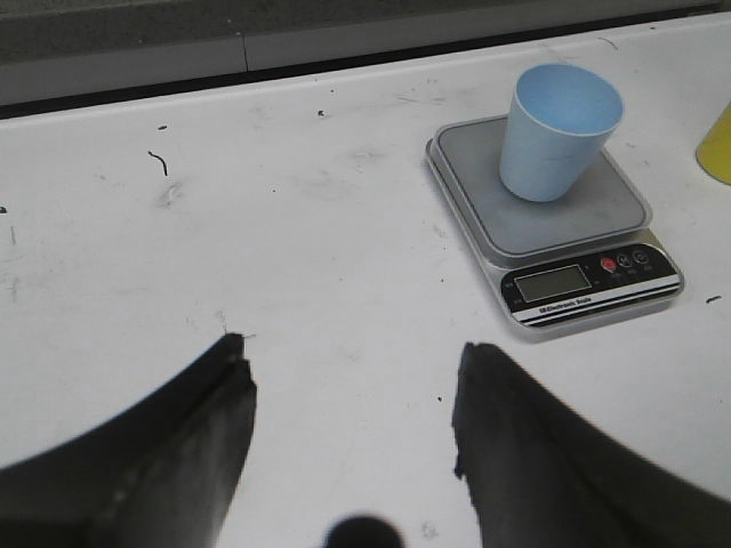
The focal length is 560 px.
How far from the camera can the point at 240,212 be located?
46.7cm

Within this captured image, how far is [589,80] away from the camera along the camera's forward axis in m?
0.41

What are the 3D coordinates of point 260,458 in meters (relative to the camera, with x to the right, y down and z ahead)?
(-0.066, 0.131, 0.352)

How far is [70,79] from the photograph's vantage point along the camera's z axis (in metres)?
0.51

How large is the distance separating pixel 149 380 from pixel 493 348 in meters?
0.32

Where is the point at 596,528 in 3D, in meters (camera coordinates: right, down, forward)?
(0.028, 0.034, 0.068)

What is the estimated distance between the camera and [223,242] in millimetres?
448

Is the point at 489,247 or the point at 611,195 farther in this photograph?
the point at 611,195

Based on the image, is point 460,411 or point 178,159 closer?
point 460,411

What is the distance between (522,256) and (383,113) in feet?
0.72

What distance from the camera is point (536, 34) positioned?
648mm

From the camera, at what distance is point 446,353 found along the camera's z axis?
402 millimetres

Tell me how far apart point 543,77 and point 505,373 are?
359 mm

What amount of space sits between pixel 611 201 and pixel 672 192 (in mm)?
103

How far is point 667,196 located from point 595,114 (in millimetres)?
154

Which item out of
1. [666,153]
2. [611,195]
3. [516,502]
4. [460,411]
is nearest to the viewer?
[516,502]

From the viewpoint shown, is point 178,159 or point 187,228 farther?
point 178,159

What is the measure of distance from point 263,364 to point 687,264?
348 millimetres

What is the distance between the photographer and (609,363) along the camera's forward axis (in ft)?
1.33

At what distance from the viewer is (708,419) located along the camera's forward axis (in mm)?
384

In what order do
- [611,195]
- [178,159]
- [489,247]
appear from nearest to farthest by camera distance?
[489,247] < [611,195] < [178,159]

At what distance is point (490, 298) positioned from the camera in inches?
16.98

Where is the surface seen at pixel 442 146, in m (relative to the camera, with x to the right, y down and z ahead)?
(0.064, -0.086, 0.473)
